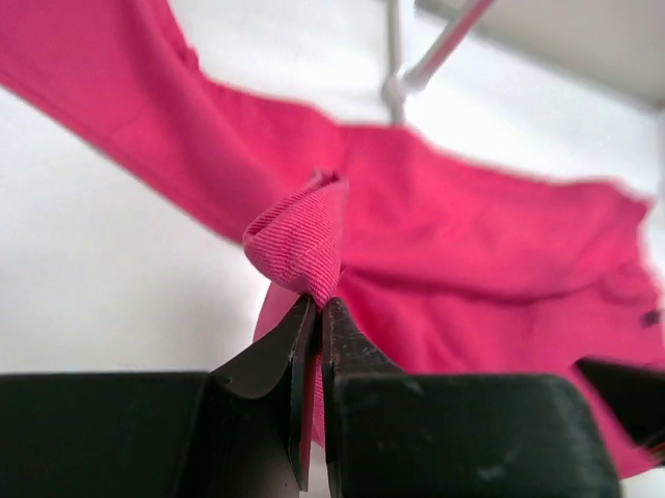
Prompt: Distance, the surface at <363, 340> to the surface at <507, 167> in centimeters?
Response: ~56.4 cm

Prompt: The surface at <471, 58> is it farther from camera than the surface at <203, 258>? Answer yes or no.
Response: yes

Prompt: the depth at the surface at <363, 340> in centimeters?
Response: ~9.5 cm

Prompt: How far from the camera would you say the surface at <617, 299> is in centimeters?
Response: ~55.2 cm

